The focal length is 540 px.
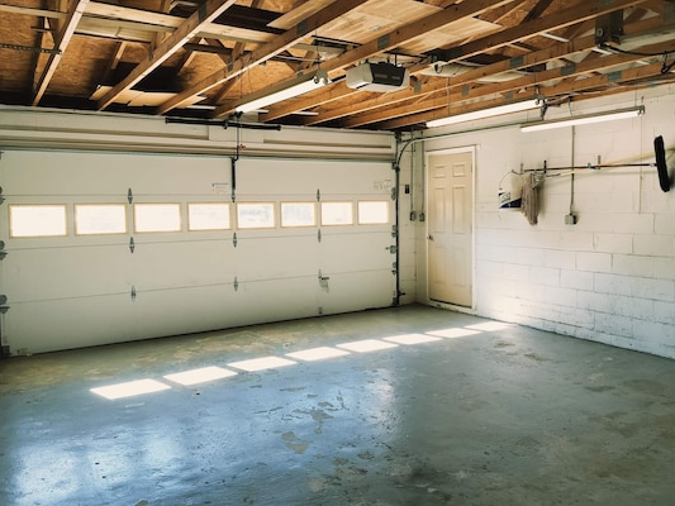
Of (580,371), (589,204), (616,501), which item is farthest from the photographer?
(589,204)

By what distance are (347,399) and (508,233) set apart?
11.2ft

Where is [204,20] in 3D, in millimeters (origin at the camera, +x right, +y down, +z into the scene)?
(-731, -1278, 2919)

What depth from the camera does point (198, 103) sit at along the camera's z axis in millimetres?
6143

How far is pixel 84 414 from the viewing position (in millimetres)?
3927

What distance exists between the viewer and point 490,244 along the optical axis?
22.5 ft

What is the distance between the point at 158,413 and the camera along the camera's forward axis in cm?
394

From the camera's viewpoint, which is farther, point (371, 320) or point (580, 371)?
point (371, 320)

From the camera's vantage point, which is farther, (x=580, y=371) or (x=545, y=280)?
(x=545, y=280)

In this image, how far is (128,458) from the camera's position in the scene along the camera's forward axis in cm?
324

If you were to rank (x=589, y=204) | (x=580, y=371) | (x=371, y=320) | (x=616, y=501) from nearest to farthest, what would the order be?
(x=616, y=501) < (x=580, y=371) < (x=589, y=204) < (x=371, y=320)

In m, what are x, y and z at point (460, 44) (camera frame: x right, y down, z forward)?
(0.89, -1.51, 3.90)

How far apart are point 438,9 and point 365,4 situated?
56cm

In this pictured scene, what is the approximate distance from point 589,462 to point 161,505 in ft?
7.75

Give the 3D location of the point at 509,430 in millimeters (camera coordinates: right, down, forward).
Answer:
(1121, 1157, 3608)

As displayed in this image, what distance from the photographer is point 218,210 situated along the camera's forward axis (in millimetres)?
6451

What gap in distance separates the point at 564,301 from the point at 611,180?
1.41 metres

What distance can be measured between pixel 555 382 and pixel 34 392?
4.24 m

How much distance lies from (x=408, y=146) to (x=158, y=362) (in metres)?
4.57

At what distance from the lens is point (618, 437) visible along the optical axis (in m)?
3.51

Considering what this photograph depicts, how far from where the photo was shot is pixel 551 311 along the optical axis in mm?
6206

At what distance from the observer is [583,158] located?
5.76m
